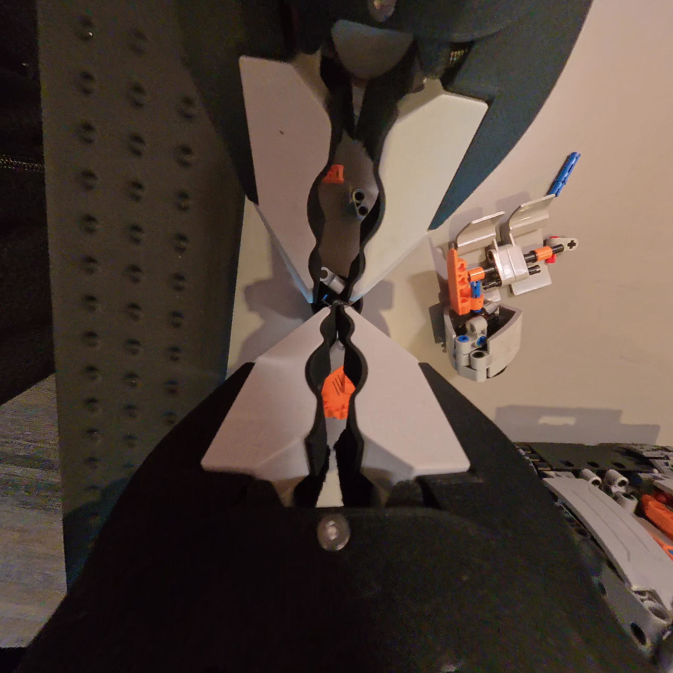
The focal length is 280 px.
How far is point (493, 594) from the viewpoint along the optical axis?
0.043m

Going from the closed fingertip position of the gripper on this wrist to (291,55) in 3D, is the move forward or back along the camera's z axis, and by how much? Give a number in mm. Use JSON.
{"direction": "back", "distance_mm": 80}

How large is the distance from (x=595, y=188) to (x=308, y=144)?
185 millimetres

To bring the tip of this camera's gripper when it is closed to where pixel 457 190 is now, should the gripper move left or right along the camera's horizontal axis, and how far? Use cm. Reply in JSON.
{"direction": "right", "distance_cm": 4.0}

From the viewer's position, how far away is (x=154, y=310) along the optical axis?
162mm

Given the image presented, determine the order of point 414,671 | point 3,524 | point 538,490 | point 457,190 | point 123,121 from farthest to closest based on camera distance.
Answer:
point 3,524 → point 123,121 → point 457,190 → point 538,490 → point 414,671

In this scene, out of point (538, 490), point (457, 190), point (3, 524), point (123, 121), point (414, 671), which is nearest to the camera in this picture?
point (414, 671)

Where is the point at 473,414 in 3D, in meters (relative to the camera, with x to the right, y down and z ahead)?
(0.037, 0.021, 0.077)

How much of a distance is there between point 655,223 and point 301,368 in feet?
0.776

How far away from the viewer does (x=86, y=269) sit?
0.157 meters

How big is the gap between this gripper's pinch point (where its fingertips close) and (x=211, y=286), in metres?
0.076

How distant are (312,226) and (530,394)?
19.1 cm

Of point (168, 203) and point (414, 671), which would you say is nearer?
point (414, 671)

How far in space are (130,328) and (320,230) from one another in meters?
0.129

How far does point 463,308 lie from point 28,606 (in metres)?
2.076

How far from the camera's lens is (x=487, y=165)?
0.286 ft

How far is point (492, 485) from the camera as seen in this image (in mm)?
60

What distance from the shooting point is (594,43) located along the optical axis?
152mm

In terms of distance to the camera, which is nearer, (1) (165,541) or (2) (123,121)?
(1) (165,541)

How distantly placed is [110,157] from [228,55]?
11.5 cm

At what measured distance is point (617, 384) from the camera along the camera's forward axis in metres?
0.198

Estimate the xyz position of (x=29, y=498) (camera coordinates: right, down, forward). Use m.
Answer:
(-1.190, 0.630, 1.097)

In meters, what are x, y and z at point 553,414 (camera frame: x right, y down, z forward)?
(0.157, 0.056, 0.204)

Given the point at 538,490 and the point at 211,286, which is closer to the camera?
the point at 538,490

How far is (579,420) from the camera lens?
0.205 m

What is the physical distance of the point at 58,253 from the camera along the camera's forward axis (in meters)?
0.155

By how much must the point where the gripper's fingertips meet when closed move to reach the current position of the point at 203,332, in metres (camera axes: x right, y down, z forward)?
(-0.080, 0.012, 0.017)
